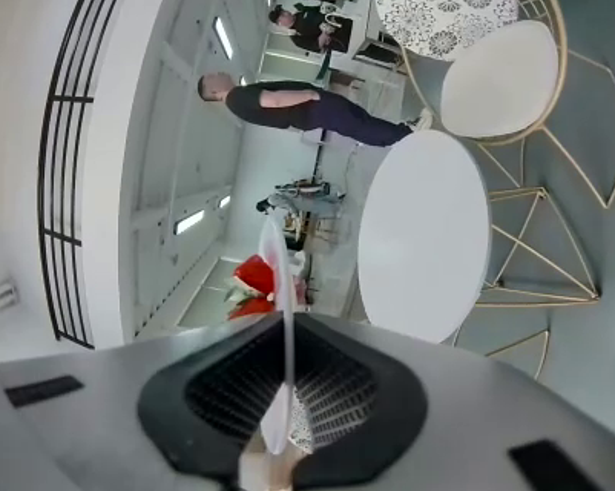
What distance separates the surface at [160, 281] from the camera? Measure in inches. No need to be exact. 133 inches
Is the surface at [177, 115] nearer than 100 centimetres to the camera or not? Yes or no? no
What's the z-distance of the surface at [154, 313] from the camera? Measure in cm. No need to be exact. 332 centimetres
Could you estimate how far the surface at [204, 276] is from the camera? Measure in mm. 4787 millimetres
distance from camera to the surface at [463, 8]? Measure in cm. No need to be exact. 34 centimetres
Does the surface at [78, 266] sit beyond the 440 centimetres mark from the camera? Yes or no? no
